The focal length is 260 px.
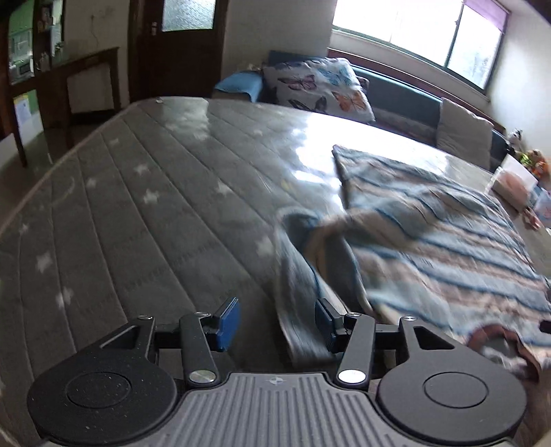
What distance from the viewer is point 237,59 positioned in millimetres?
1552

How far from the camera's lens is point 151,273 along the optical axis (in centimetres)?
19.9

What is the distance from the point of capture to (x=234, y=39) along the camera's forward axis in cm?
144.5

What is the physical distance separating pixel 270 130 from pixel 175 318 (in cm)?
37.1

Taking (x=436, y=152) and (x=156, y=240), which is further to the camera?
(x=436, y=152)

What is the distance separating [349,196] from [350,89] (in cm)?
141.2

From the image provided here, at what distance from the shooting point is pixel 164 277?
0.200 metres

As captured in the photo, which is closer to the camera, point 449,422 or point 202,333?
point 449,422

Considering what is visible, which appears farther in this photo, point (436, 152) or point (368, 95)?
point (368, 95)

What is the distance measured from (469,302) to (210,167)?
1.181 ft

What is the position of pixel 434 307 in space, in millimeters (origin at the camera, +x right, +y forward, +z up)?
(150, 207, -63)

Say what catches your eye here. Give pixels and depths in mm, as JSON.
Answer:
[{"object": "grey quilted table", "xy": [138, 213], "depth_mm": 244}, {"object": "butterfly cushion", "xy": [324, 89], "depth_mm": 1313}]

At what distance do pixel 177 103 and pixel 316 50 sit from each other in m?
1.574

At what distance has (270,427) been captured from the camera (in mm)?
43

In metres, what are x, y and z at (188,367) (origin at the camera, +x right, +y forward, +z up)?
(-0.026, 0.065, -0.036)

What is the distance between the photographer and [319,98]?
130.9cm

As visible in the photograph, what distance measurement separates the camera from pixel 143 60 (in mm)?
1603

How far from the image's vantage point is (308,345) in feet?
0.518
